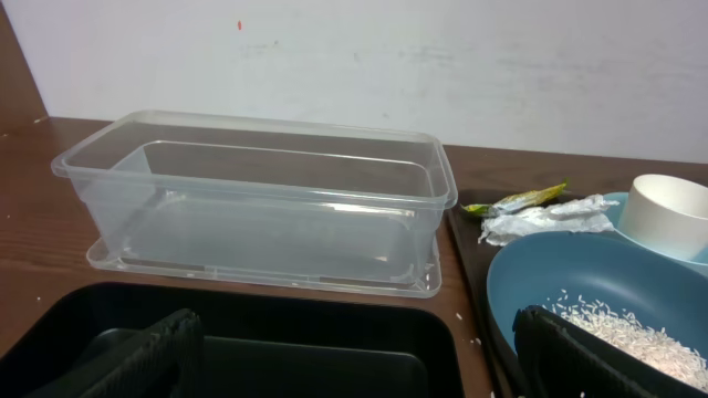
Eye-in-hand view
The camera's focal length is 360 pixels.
The surface at (x=92, y=269) has a depth from the camera of 33 cm.
With the surface at (x=419, y=192) set to zero depth, the surface at (x=269, y=77) sits at 19 cm.
Between the surface at (x=124, y=154) and the surface at (x=269, y=77), the distance is 27 cm.
In this image, the depth of the surface at (x=599, y=144) is roughly 61 cm.
The camera's distance to the surface at (x=102, y=39) comes out to 55 cm.
In the comparison between the surface at (x=124, y=154) and the surface at (x=29, y=280), the closer to the camera is the surface at (x=29, y=280).
From the surface at (x=92, y=269) to the surface at (x=419, y=192) it is 32 cm.
